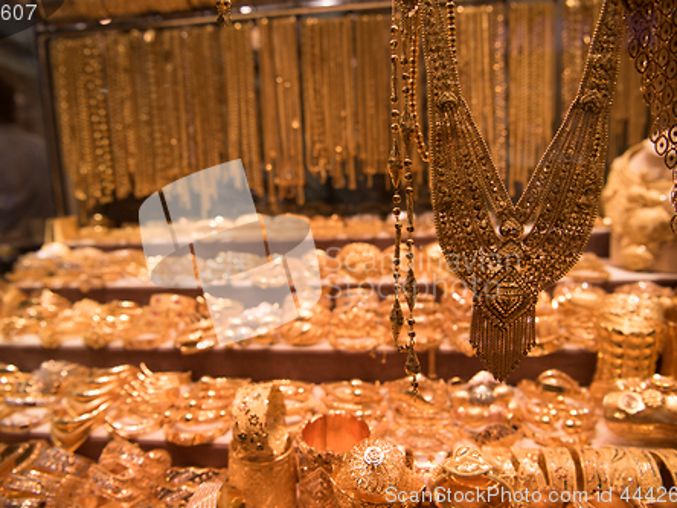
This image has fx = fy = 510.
The true width of the gold bangle at (374, 476) is 6.3 centimeters.
The distance from the camera to the gold bangle at (374, 476) is 41.1 centimeters.
